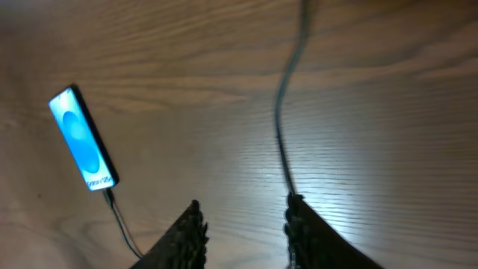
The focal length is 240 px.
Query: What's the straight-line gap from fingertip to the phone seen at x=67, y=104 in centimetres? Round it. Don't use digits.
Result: thirty-seven centimetres
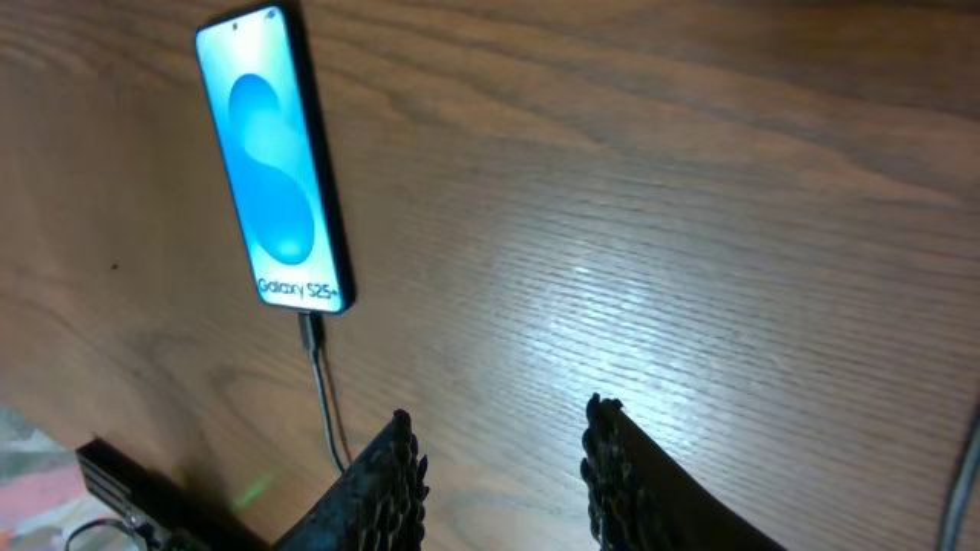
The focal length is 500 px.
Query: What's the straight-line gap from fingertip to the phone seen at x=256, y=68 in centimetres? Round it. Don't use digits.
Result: twenty-four centimetres
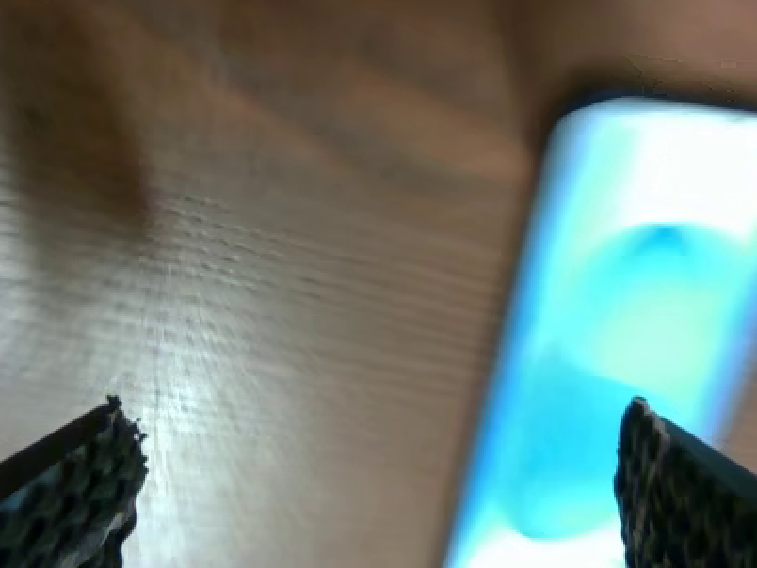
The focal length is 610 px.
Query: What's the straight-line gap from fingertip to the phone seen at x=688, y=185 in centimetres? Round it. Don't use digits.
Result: eleven centimetres
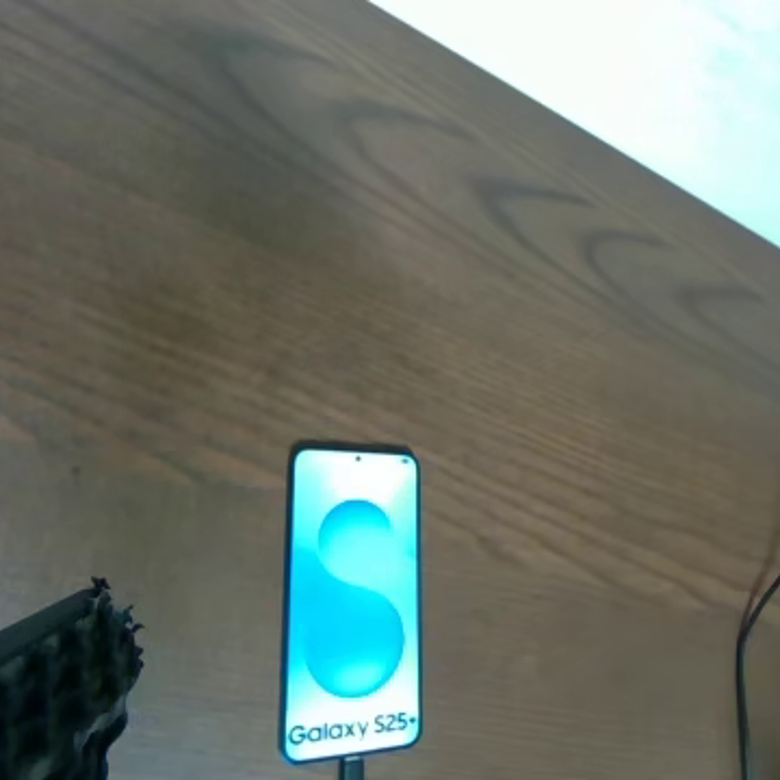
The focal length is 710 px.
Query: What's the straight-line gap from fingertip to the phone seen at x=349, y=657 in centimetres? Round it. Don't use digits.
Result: thirty centimetres
